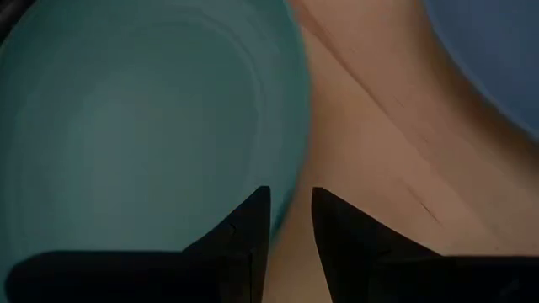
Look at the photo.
<question>Panning which way, right or left, would carry the teal plate at (154, 87) out of view before it ever reaches the centre?</question>
<answer>right</answer>
<question>To move the blue plate at (485, 29) toward the frame edge it is already nearest, should the wrist yaw left or right?</question>
<answer>left</answer>
